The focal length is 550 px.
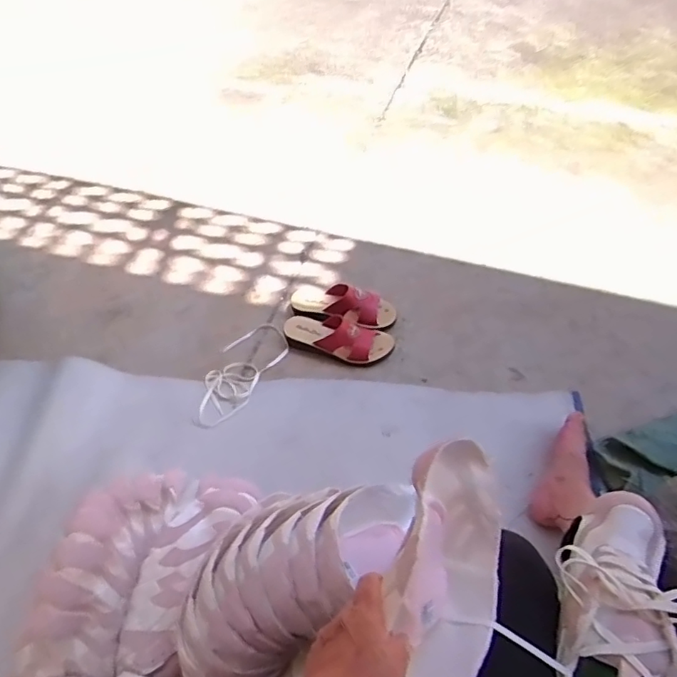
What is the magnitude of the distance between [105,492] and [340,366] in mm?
521

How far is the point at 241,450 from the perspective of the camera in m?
1.084

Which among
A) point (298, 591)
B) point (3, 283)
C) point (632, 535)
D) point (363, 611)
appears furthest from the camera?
point (3, 283)

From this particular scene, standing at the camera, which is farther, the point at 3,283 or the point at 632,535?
the point at 3,283

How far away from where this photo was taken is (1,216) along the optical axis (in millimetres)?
1505

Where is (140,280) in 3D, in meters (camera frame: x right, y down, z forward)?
(-0.478, -0.140, 1.333)

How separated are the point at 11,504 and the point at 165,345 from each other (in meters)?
0.415

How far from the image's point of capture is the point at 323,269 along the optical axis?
135.8 centimetres

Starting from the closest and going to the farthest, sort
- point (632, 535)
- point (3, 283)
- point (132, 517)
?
point (632, 535) → point (132, 517) → point (3, 283)

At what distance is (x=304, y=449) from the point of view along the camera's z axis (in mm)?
1086

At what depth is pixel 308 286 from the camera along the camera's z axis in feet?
4.275

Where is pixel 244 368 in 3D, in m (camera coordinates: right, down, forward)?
(-0.197, 0.063, 1.151)

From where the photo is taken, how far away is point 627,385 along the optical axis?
113.8 cm

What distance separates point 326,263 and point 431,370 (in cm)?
37.8

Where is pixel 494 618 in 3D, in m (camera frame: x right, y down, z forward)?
(0.138, 0.249, 0.489)

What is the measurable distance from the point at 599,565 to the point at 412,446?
54.3cm

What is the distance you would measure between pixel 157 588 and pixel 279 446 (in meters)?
0.373

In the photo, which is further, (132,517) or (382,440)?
(382,440)

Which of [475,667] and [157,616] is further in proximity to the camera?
[157,616]

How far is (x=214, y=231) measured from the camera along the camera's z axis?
1464mm

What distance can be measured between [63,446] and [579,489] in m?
0.896

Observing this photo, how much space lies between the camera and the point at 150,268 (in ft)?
4.442

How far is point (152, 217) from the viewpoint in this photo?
1.469 meters
